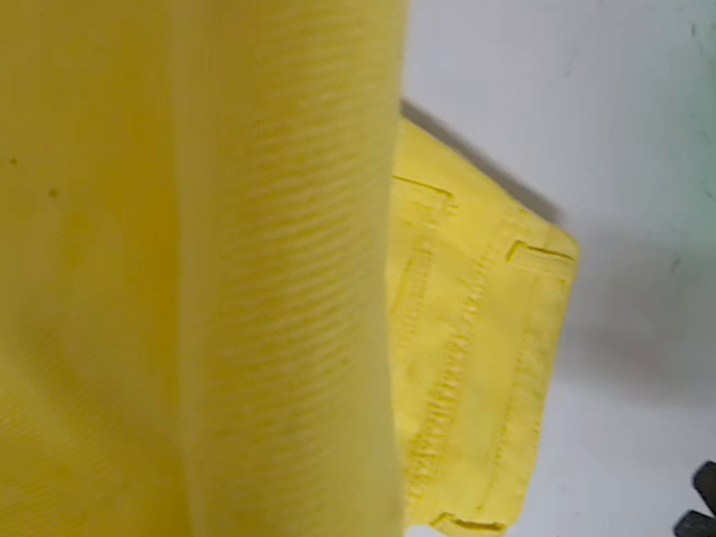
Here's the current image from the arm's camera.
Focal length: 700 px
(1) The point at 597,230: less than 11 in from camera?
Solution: no
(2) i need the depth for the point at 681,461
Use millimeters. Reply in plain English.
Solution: Relative to the camera, the point at 681,461 sits at a depth of 559 mm.
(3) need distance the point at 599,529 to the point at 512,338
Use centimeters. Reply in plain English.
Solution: The point at 599,529 and the point at 512,338 sit about 19.0 cm from each other.
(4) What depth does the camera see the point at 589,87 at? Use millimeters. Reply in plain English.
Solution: From the lens, the point at 589,87 is about 449 mm away.
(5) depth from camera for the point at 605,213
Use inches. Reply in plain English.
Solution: The camera is separated from the point at 605,213 by 18.6 in.
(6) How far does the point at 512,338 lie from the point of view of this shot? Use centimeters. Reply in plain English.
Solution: The point at 512,338 is at a depth of 41.4 cm.
